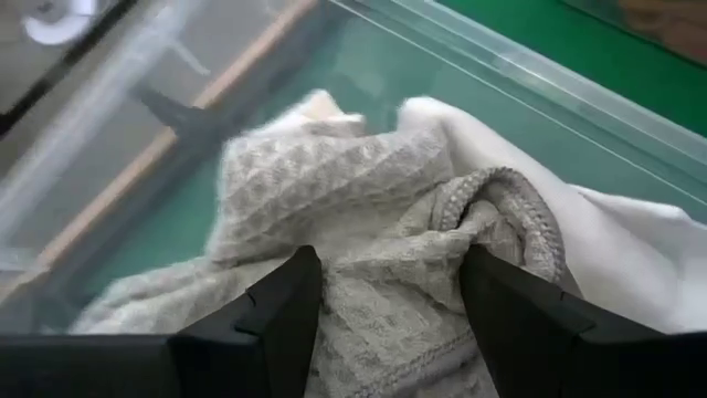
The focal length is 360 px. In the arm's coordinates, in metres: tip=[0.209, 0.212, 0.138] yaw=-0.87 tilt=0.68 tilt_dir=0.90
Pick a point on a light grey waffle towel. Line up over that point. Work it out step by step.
Light grey waffle towel: pixel (386, 299)
Spot straight below the gripper: (389, 264)
Gap right in the image ≈ -0.001 m
Gap up in the image ≈ -0.011 m
Image right, in the arm's axes = (cos(yaw), sin(yaw)) = (cos(-0.87), sin(-0.87)) = (0.645, -0.764)
Image up, in the arm's axes = (-sin(yaw), cos(yaw)) = (0.764, 0.645)
Move = gap right × image right + gap up × image up = -0.001 × (0.645, -0.764) + (-0.011) × (0.764, 0.645) = (-0.009, -0.006) m
Goal = tip + move = (0.209, 0.212) + (-0.009, -0.006) = (0.200, 0.206) m
Distance to move = √((-0.009)² + (-0.006)²) = 0.011 m
Lined up before the move (within 0.02 m)? 0.011 < 0.02, so yes
